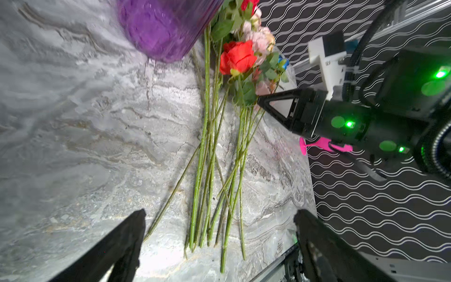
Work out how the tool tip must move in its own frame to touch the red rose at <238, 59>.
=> Right 34 millimetres, then up 69 millimetres, then forward 248 millimetres
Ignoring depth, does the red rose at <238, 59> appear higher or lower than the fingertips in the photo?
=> Higher
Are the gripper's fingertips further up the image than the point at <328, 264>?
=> Yes
